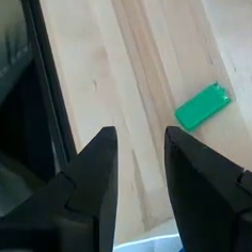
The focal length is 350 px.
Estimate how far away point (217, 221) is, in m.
0.074
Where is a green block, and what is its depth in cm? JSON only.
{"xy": [202, 106], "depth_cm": 24.6}
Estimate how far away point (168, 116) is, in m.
0.274
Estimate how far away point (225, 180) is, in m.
0.073
